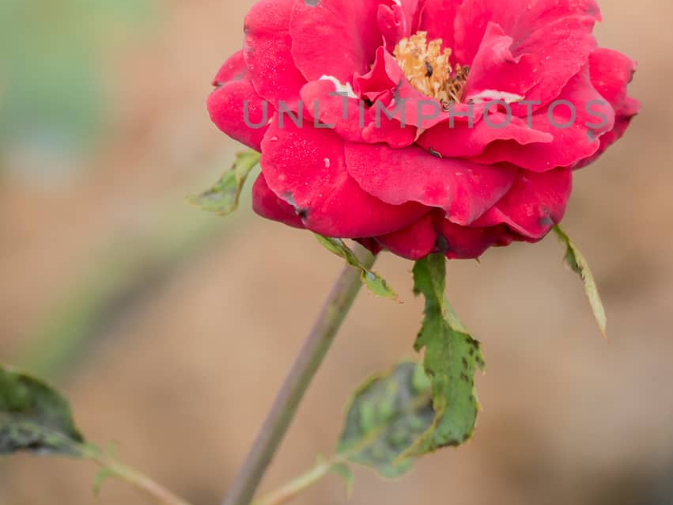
The small green leaflet at pixel (445, 361) lies at roughly 306 millimetres from the camera.
Straight-line distance, the rose petal at pixel (428, 180) to the rose bloom at pixel (421, 96): 18 millimetres.
The camera is separated from the rose petal at pixel (428, 180) by 294 millimetres.
The camera sees the rose bloom at a depth of 305 millimetres.
From the viewpoint of this photo, the point at (422, 234) is 298 millimetres away.
The distance between the camera and the point at (528, 42) comes out to 315 millimetres.
The distance from the small green leaflet at pixel (445, 361) to the point at (422, 234) is 25 millimetres.
The point at (335, 220) is at a depth of 291 millimetres.
